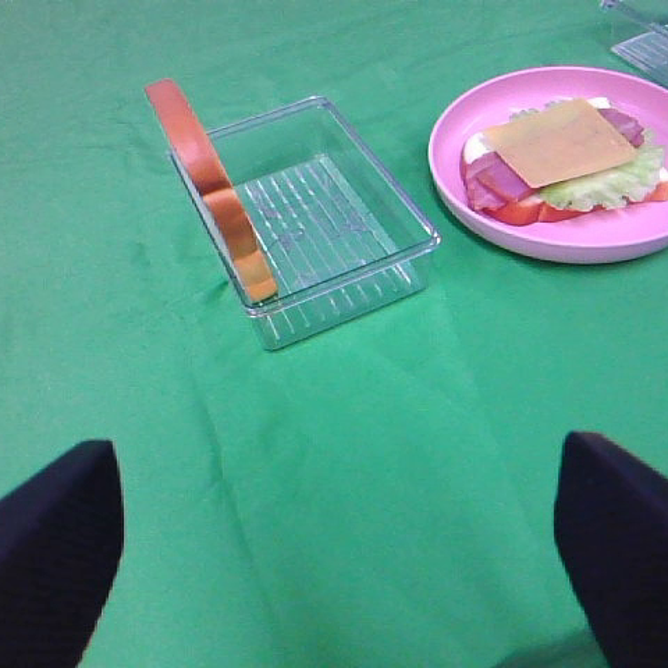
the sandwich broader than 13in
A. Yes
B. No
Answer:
B.
